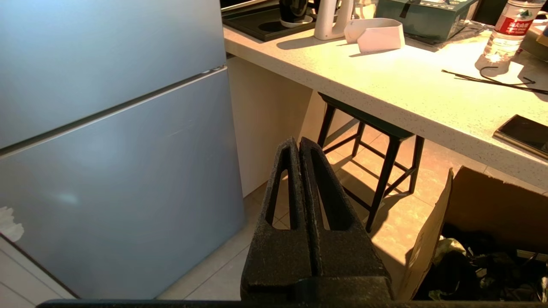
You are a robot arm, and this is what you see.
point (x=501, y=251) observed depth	106.0 centimeters
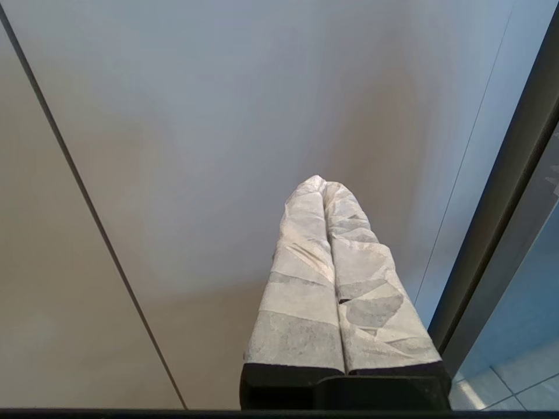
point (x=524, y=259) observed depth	58.8 centimeters
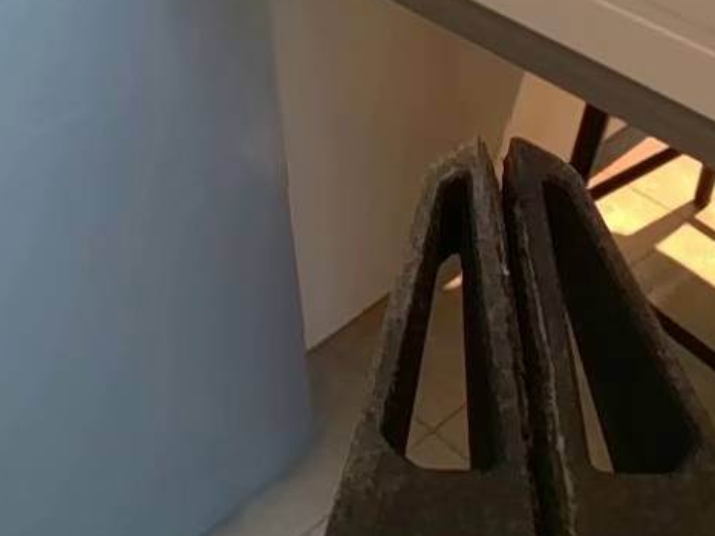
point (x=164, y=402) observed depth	100.7 centimeters
